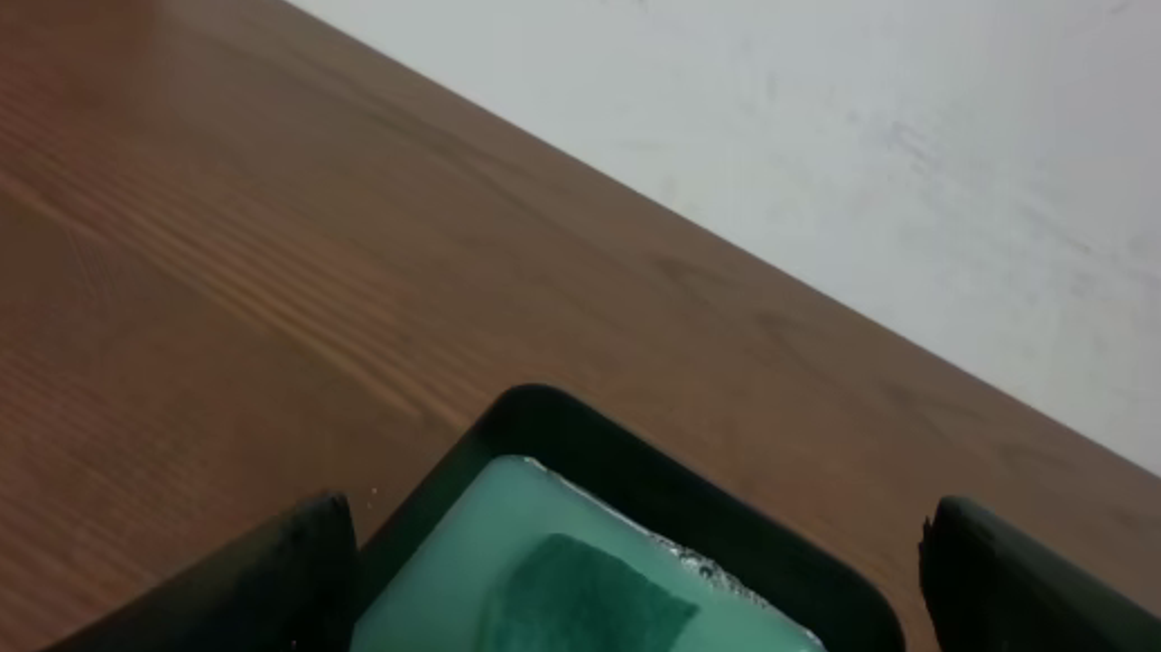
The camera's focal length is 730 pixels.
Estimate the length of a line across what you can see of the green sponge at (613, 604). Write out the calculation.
Physical size ≈ 7.4 cm
Edges: (489, 604), (693, 604)
Size in the image = 693 - 489 = 204 px
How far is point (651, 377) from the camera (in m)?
0.426
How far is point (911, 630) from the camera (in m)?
0.352
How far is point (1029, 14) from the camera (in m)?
0.510
